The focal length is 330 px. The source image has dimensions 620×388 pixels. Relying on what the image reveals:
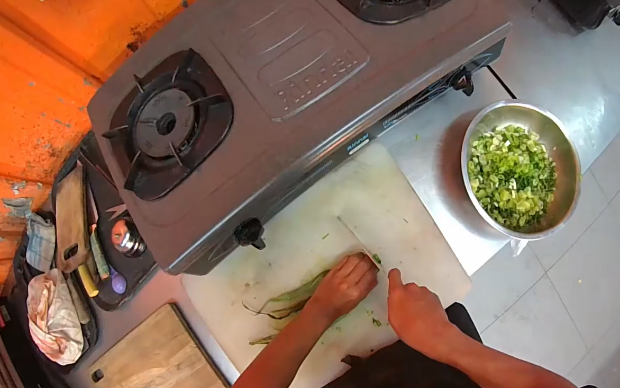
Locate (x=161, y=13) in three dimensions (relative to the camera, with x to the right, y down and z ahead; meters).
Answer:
(-0.346, -0.401, 0.588)

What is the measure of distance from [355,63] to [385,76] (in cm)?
4.7

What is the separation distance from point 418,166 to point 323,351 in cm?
38.5

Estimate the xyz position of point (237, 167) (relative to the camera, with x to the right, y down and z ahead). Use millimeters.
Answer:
(-104, -40, 457)

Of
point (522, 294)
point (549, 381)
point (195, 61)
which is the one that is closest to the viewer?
point (549, 381)

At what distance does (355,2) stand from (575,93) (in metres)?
0.59

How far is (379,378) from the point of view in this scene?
40.9cm

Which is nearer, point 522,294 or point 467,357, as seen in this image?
point 467,357

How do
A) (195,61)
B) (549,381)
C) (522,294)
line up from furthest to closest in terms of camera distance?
(522,294) > (195,61) > (549,381)

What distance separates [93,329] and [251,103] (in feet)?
2.16

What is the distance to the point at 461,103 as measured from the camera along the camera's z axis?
0.60 meters

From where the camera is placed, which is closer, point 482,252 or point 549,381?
point 549,381

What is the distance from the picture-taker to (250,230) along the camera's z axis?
1.684ft

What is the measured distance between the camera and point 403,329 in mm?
388

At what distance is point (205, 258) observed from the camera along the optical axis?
0.48 metres

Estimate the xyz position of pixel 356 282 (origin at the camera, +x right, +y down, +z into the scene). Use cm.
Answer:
(7.0, 13.6, 48.6)

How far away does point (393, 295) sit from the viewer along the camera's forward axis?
422mm

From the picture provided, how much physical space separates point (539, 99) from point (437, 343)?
24.07 inches

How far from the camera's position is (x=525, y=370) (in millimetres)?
293

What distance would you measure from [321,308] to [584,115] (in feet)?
2.50

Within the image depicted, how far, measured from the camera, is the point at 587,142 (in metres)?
0.56

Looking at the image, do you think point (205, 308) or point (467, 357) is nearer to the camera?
point (467, 357)

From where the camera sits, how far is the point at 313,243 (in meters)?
0.57
